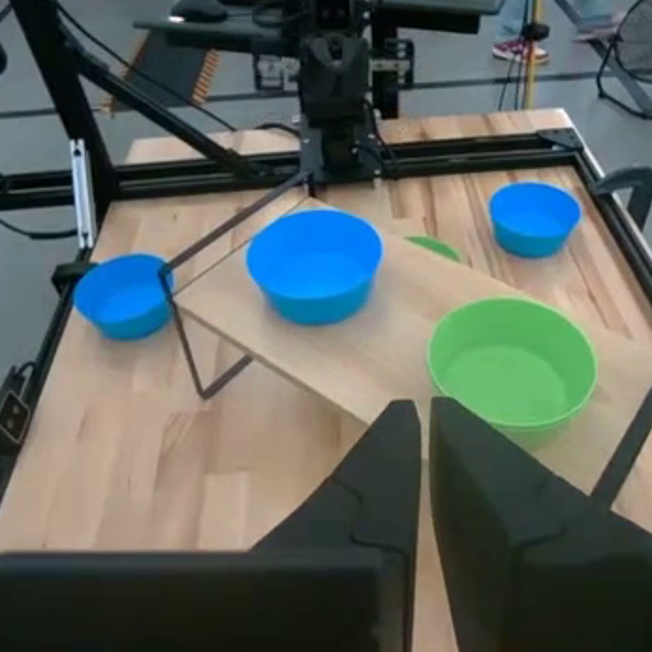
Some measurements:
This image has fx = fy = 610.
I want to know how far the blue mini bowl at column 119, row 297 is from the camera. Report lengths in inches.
30.2 inches
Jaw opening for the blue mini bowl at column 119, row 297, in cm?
10.0 centimetres
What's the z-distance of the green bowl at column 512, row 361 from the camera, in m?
0.475 metres
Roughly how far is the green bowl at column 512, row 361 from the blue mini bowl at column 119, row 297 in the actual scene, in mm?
520 millimetres
